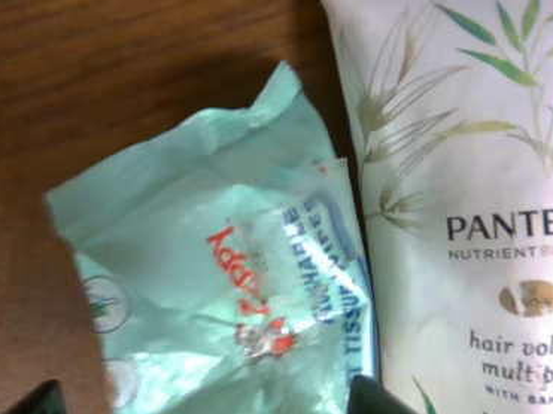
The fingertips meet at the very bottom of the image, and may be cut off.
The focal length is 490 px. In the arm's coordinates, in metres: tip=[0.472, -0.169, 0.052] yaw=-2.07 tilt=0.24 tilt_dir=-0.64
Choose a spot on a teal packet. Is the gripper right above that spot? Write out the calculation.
Teal packet: pixel (146, 225)
Spot straight below the gripper: (203, 363)
Error right in the picture ~ -0.013 m
Error up in the picture ~ 0.033 m
Picture right, in the arm's axes = (cos(yaw), sin(yaw)) = (cos(-2.07), sin(-2.07)) = (-0.479, -0.878)
Picture up, in the arm's axes = (-sin(yaw), cos(yaw)) = (0.878, -0.479)
Move = error right * picture right + error up * picture up = -0.013 * (-0.479, -0.878) + 0.033 * (0.878, -0.479) = (0.035, -0.004) m
Goal = tip + move = (0.472, -0.169) + (0.035, -0.004) = (0.507, -0.173) m
Distance to move = sqrt(0.035**2 + (-0.004)**2) = 0.035 m
Lined up (within 0.02 m)? 0.035 >= 0.02, so no
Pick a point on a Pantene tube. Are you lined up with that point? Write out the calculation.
Pantene tube: pixel (485, 48)
Spot straight below the gripper: (203, 363)
Error right in the picture ~ 0.062 m
Error up in the picture ~ 0.072 m
Picture right, in the arm's axes = (cos(yaw), sin(yaw)) = (cos(-2.07), sin(-2.07)) = (-0.479, -0.878)
Picture up, in the arm's axes = (-sin(yaw), cos(yaw)) = (0.878, -0.479)
Move = error right * picture right + error up * picture up = 0.062 * (-0.479, -0.878) + 0.072 * (0.878, -0.479) = (0.034, -0.089) m
Goal = tip + move = (0.472, -0.169) + (0.034, -0.089) = (0.506, -0.258) m
Distance to move = sqrt(0.034**2 + (-0.089)**2) = 0.095 m
Lined up (within 0.02 m)? 0.095 >= 0.02, so no
